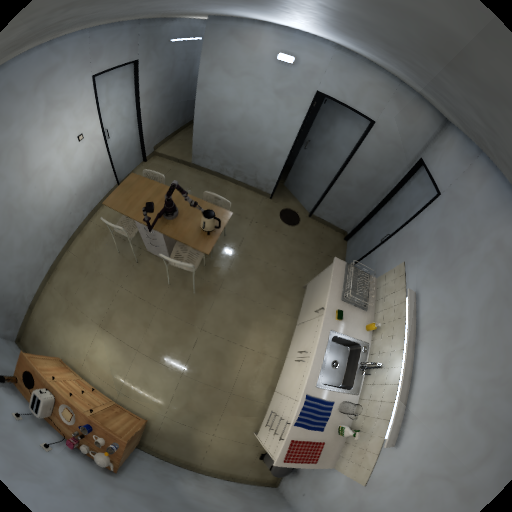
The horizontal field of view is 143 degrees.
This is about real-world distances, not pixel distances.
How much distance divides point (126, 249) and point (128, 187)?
34.89 inches

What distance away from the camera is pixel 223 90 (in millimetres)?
2105

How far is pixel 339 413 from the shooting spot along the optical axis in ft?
4.329

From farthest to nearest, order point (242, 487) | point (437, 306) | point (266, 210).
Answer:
point (266, 210), point (242, 487), point (437, 306)

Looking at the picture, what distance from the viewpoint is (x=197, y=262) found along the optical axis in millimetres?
2177

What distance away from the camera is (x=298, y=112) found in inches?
83.03

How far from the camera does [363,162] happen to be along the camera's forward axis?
7.639 feet

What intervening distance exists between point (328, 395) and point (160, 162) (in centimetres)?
434.8

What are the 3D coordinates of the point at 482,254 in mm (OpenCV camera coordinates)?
(1584, -10, 795)

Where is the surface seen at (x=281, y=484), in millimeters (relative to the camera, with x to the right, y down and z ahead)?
(312, 2793, 1352)

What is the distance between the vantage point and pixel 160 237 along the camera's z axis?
6.674 ft

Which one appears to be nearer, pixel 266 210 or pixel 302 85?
pixel 302 85

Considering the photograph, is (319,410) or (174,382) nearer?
(319,410)

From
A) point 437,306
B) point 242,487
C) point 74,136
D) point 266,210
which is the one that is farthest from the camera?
point 266,210

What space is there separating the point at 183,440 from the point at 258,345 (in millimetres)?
1546

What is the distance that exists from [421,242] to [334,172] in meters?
1.703

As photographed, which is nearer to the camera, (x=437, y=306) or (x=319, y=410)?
(x=437, y=306)

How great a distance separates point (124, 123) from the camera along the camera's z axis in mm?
2279

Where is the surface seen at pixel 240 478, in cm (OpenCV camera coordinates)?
(-18.9, 271.4, 142.2)

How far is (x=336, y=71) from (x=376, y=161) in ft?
4.247

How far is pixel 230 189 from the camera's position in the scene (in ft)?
11.169

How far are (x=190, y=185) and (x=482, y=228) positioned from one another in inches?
150.84

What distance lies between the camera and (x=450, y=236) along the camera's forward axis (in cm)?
116.8
